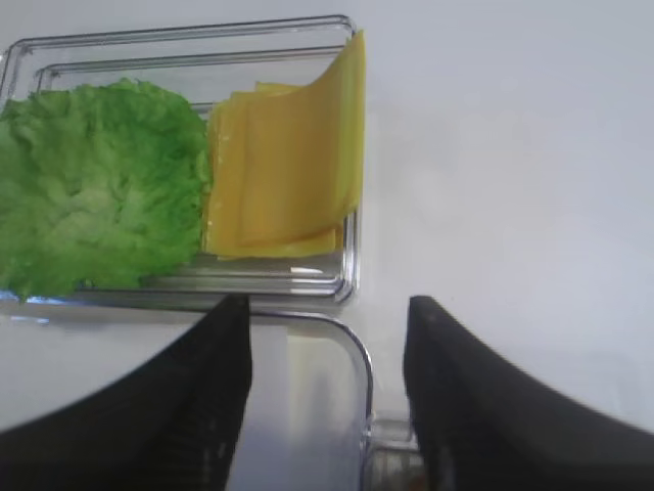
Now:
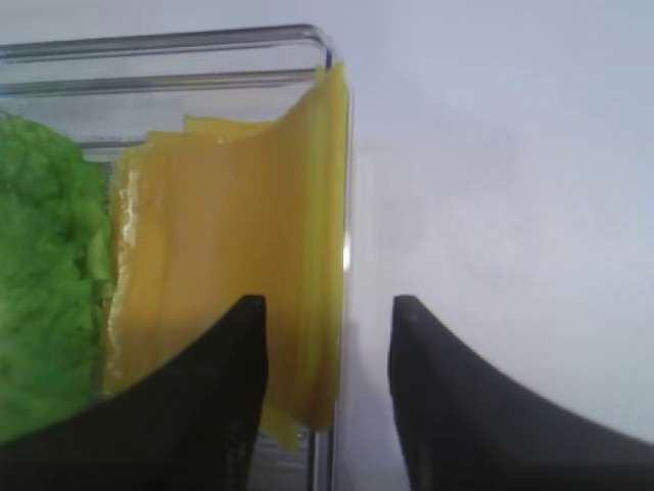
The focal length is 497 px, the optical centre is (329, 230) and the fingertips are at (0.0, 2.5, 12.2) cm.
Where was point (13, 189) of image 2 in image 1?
[145, 126]
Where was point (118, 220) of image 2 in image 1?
[214, 146]
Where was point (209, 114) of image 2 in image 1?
[272, 80]
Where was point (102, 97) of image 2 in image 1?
[202, 67]
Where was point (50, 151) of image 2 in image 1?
[168, 104]
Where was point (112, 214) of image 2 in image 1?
[210, 141]
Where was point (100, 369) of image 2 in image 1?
[203, 237]
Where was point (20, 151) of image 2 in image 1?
[148, 104]
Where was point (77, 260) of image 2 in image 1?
[189, 165]
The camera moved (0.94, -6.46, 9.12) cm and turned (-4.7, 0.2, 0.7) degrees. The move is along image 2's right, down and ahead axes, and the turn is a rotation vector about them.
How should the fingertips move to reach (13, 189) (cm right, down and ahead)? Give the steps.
Same point in image 1: (145, 126)
Lens distortion: small
Corrected for the turn = (145, 126) rotated by (4.7, -0.2, -0.7) degrees = (138, 85)
Parallax in x = 138 - 13 = 125 px
Pixels from centre = 138 - 329 = -191 px
Depth = (focal length × move right - pixels from centre × move ahead) / parallax = (497 × 0.94 - (-191) × 9.12) / 125 = (467.18 - (-1741.92)) / 125 = 2209.1 / 125 = 17.7 cm
Right of the camera ≈ -11.1 cm
Down from the camera ≈ -1.4 cm
Offset = (right, down, depth) - fingertips = (-11.1, -1.4, 17.7) - (0.0, 2.5, 12.2) = (-11.1, -3.9, 5.5) cm
Between the fingers? no
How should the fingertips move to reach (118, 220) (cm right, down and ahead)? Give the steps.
Same point in image 1: (214, 146)
Lens distortion: small
Corrected for the turn = (214, 146) rotated by (4.7, -0.2, -0.7) degrees = (209, 105)
Parallax in y = 105 - 220 = -115 px
Pixels from centre = 105 - 230 = -125 px
Depth = (focal length × move down - pixels from centre × move ahead) / parallax = (497 × (-6.46) - (-125) × 9.12) / (-115) = (-3210.62 - (-1140)) / (-115) = -2070.62 / (-115) = 18.0 cm
Right of the camera = (x - centre x) × depth / focal length = (118 - 329) × 18.0 / 497 = -7.6 cm
Down from the camera = (y - centre y) × depth / focal length = (220 - 230) × 18.0 / 497 = -0.4 cm
Offset = (right, down, depth) - fingertips = (-7.6, -0.4, 18.0) - (0.0, 2.5, 12.2) = (-7.6, -2.9, 5.8) cm
Between the fingers? no
